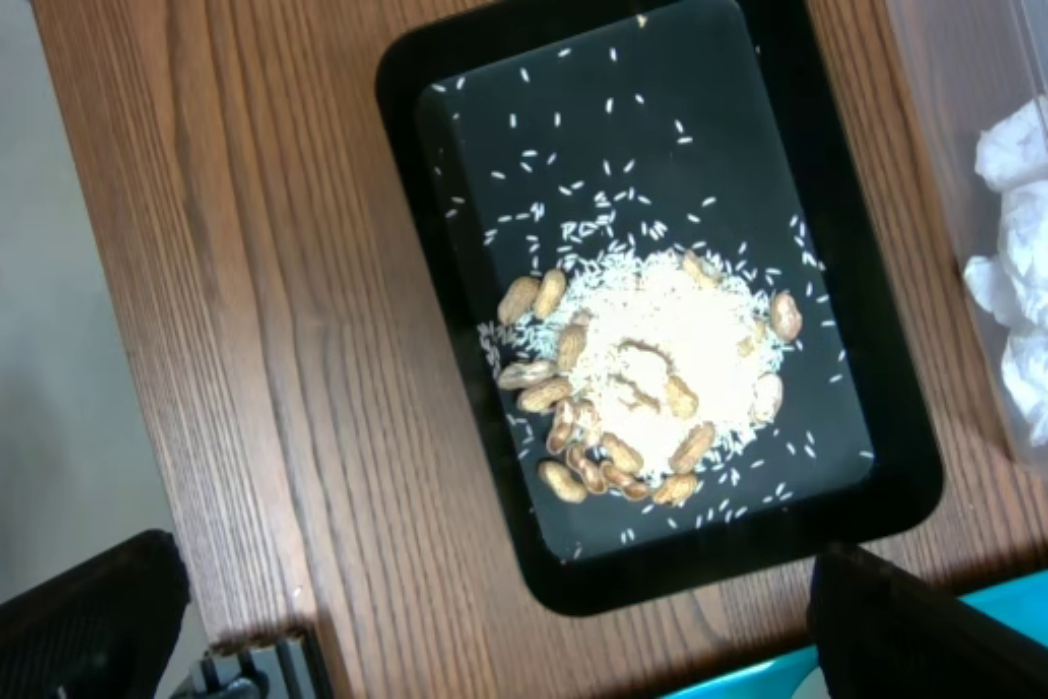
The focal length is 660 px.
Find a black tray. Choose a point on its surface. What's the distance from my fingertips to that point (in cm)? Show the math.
Where the fingertips would meet: pixel (492, 568), depth ≈ 9.5 cm
Black tray: pixel (726, 15), depth ≈ 31.5 cm
Forward = object depth − fingertip depth = 31.5 − 9.5 = 22.0 cm
Right of the fingertips ≈ 11.0 cm
Down from the fingertips ≈ -18.7 cm
Straight-line distance = √(forward² + right² + down²) = √(22.0² + 11.0² + (-18.7)²) = 30.9 cm
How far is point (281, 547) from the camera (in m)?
0.341
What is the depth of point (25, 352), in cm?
119.3
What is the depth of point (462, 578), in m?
0.335
